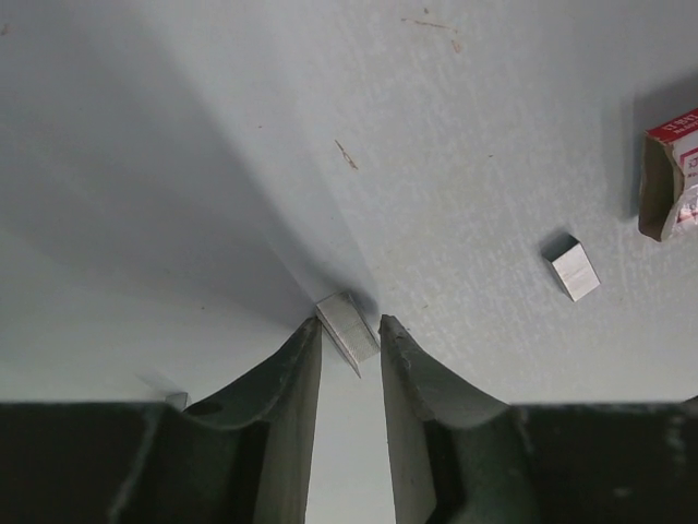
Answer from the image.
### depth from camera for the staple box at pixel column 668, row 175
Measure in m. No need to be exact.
0.13

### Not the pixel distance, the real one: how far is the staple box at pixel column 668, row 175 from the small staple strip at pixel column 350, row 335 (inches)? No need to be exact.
4

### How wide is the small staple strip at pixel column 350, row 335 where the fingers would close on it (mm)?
12

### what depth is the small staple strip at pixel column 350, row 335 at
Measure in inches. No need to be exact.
6

